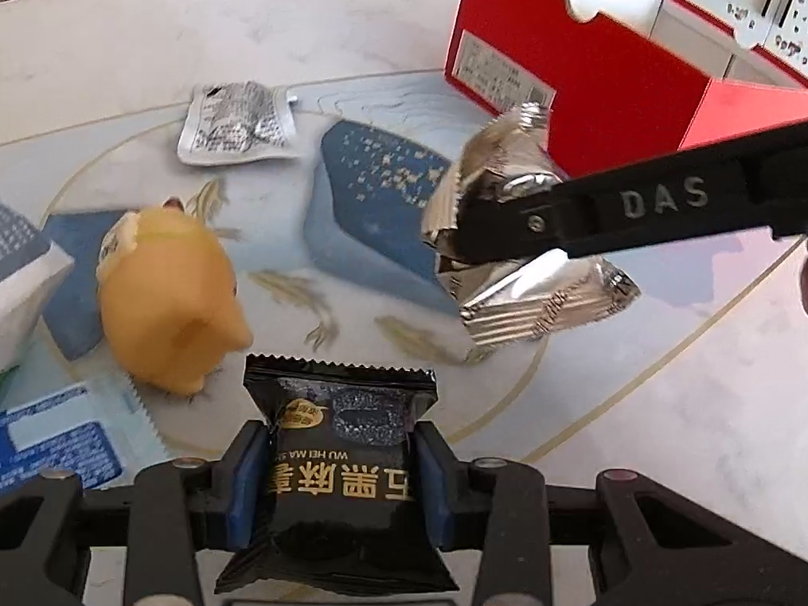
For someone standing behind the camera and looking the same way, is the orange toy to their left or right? left
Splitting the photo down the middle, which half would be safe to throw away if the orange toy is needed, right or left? right
